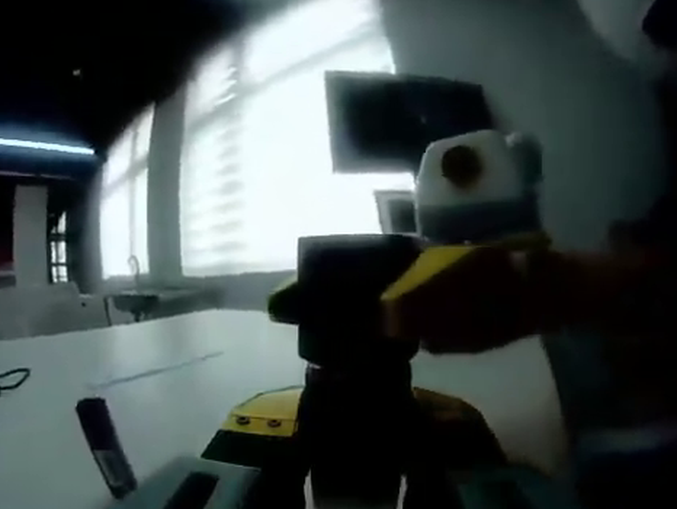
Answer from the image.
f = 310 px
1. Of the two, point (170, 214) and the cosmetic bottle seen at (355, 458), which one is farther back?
Point (170, 214).
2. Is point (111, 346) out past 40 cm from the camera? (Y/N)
Y.
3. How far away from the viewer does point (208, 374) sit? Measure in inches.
About 18.6 in.
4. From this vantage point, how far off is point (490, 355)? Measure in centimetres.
About 42.6 cm.
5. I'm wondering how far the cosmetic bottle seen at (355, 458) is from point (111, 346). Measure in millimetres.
About 828 mm.
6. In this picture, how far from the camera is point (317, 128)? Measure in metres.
About 1.558 m.
